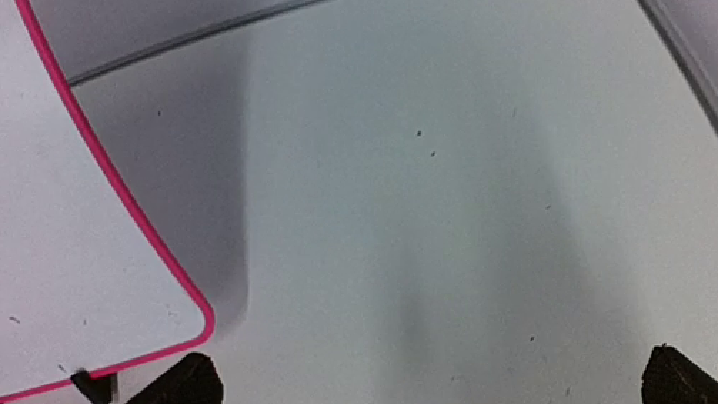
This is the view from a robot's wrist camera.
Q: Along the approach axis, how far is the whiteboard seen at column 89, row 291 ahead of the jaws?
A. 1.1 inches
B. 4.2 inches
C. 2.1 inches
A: B
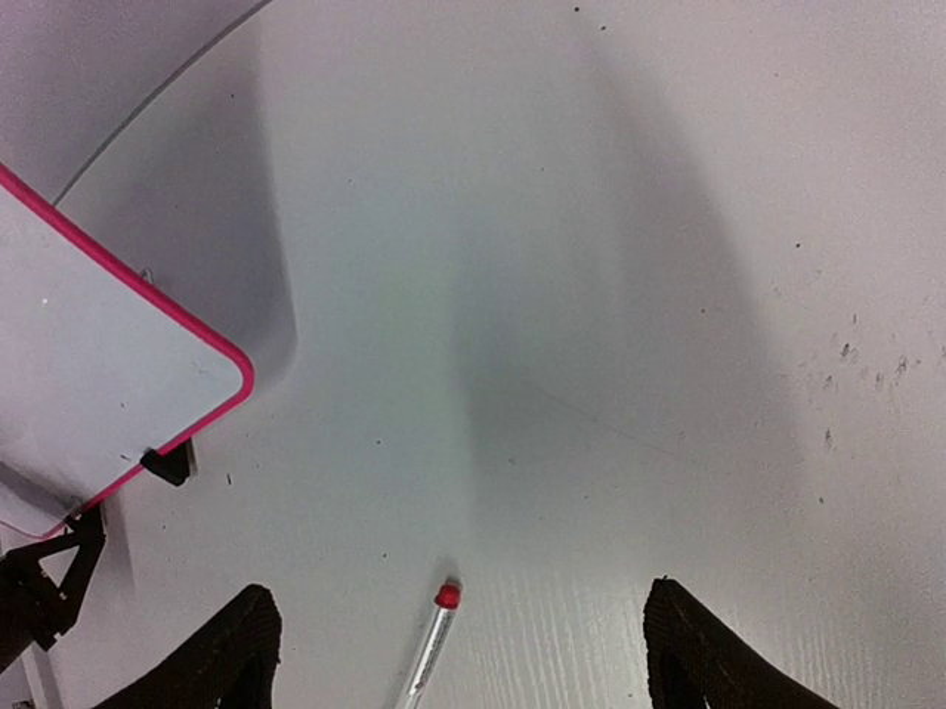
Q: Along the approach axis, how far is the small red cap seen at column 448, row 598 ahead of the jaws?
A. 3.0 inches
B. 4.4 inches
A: A
